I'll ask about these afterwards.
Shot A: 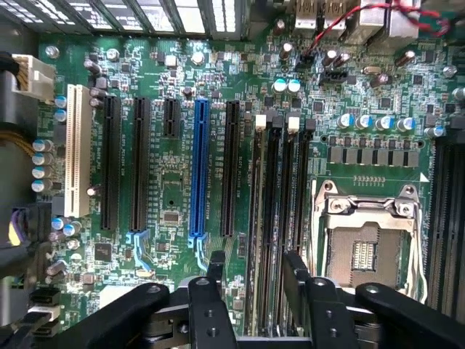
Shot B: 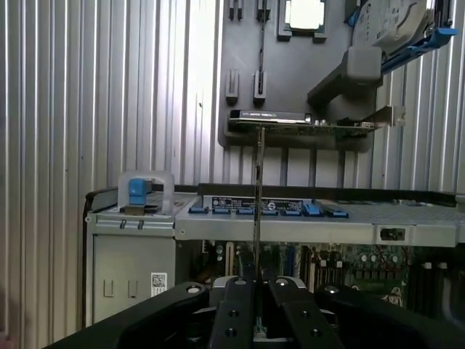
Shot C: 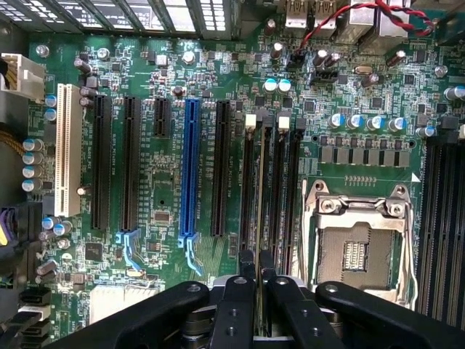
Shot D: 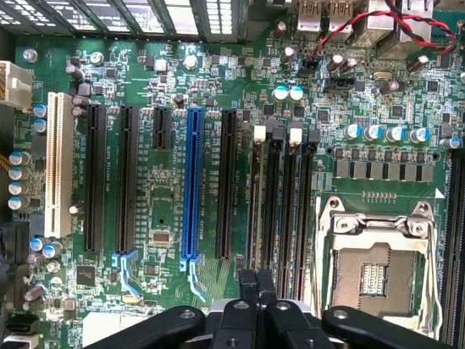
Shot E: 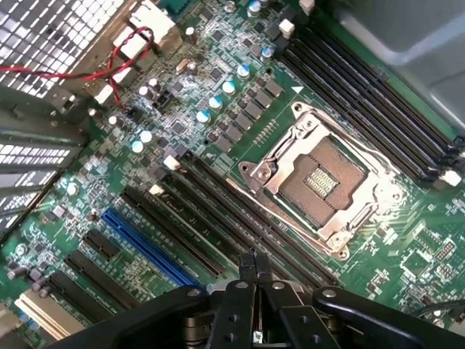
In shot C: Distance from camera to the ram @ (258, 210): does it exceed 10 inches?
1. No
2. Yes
1

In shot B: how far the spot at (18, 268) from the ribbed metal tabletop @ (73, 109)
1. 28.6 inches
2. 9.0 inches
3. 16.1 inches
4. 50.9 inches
2

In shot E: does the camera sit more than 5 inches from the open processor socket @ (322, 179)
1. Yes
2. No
1

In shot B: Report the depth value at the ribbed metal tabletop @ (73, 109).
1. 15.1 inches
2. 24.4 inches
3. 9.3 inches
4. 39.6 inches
1

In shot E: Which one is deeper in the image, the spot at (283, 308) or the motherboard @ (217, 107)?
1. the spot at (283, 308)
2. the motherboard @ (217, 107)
2

